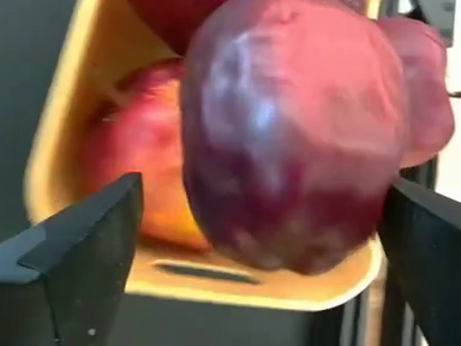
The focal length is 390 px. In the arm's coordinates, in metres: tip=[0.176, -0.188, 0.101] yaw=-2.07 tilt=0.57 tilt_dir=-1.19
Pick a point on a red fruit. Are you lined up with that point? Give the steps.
Red fruit: pixel (294, 95)
Where the gripper would land: (268, 192)
Offset right in the picture ≈ -0.006 m, ignoring height (the point only appears right of the landing spot because of the viewpoint)
Offset up in the picture ≈ 0.023 m
Picture right, in the arm's axes = (cos(yaw), sin(yaw)) = (cos(-2.07), sin(-2.07)) = (-0.479, -0.878)
Picture up, in the arm's axes = (-sin(yaw), cos(yaw)) = (0.878, -0.479)
Move = offset right × picture right + offset up × picture up = -0.006 × (-0.479, -0.878) + 0.023 × (0.878, -0.479) = (0.023, -0.006) m
Goal = tip + move = (0.176, -0.188) + (0.023, -0.006) = (0.199, -0.194) m
Length of the move = √(0.023² + (-0.006)²) = 0.024 m
Lined up (within 0.02 m)? 0.024 ≥ 0.02, so no
